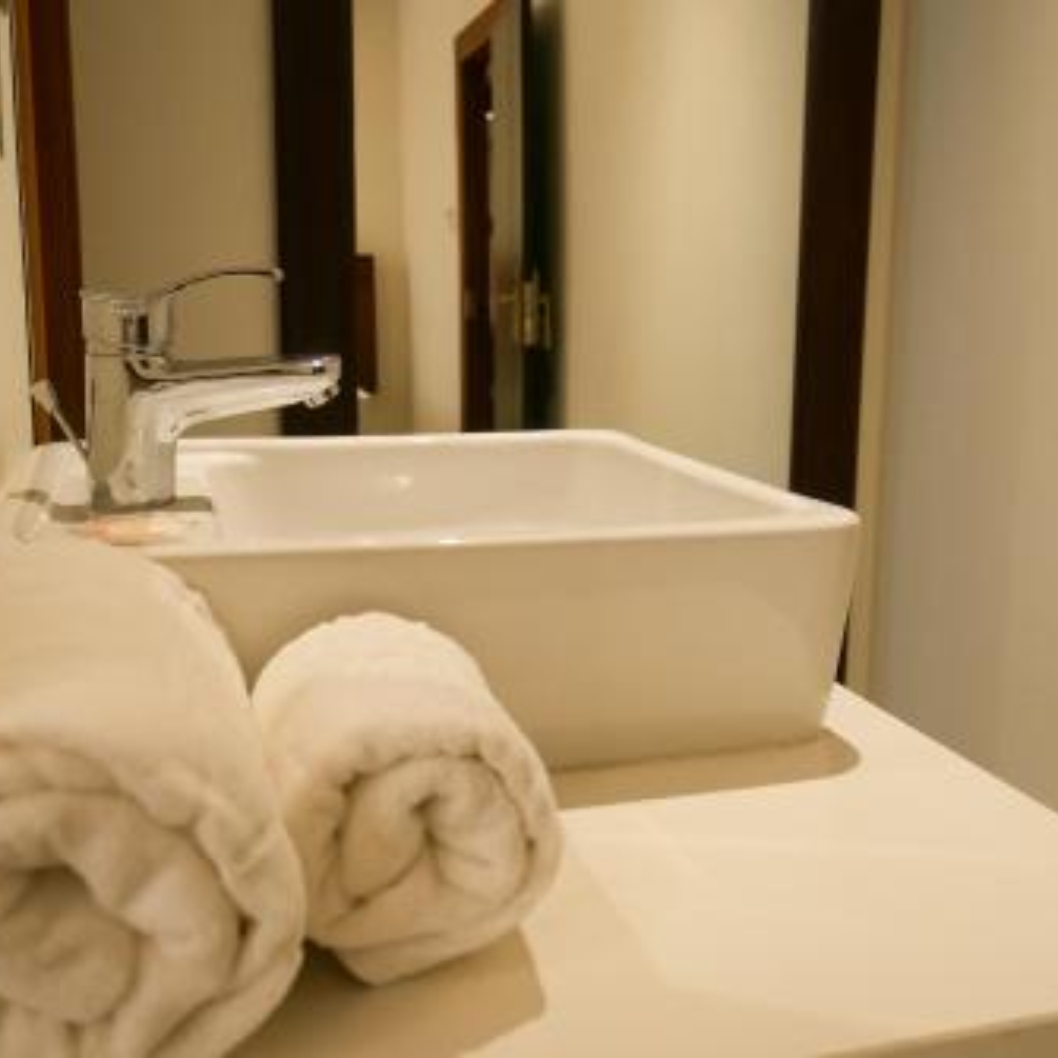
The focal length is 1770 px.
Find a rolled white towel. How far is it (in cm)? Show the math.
Location: (402, 794)
Edges: (339, 620), (465, 952)
Size in the image = √((465 - 339)² + (952 - 620)²) = 355 px
Physical size ≈ 13.5 cm
Depth = focal length × physical size / size in the image = 1770 × 13.5 / 355 = 67.3 cm
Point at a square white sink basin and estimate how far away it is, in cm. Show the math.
Location: (522, 576)
Edges: (36, 481), (838, 633)
Size in the image = √((838 - 36)² + (633 - 481)²) = 816 px
Physical size ≈ 39.5 cm
Depth = focal length × physical size / size in the image = 1770 × 39.5 / 816 = 85.7 cm
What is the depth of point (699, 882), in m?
0.754
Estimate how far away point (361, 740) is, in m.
0.663
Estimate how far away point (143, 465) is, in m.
1.011
